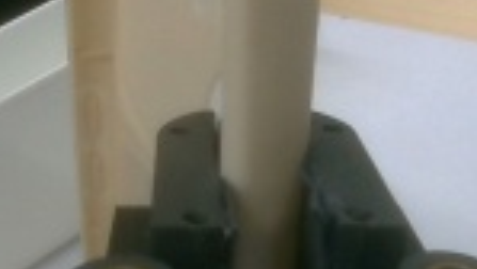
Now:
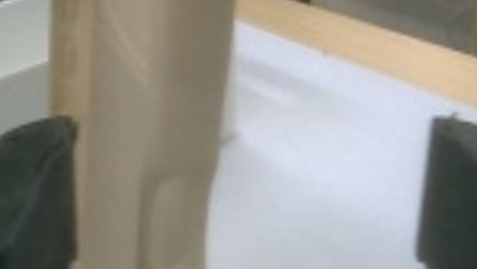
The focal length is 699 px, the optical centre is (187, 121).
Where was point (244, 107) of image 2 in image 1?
hidden
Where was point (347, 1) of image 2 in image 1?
out of view
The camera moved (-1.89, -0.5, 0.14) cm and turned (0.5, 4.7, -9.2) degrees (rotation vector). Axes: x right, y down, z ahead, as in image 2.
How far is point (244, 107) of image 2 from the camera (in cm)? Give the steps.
Same point in image 1: hidden, so can't triangulate
Depth ≈ 46.2 cm
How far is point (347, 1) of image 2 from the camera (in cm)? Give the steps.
Same point in image 1: out of view, so can't triangulate
Depth ≈ 227.8 cm
